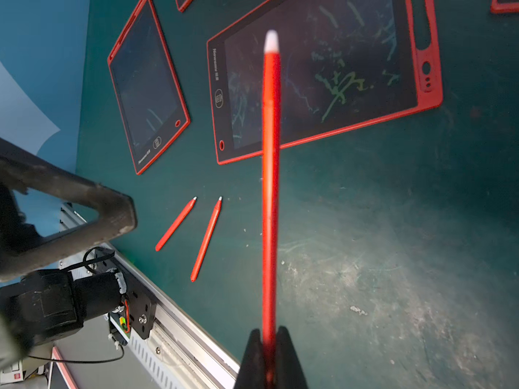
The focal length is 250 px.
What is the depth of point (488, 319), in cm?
16.5
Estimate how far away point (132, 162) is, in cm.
40.8
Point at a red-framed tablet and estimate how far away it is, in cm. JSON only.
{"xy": [359, 51], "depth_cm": 20.7}
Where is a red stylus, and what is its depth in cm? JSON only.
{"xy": [274, 153], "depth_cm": 7.3}
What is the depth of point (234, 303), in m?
0.290
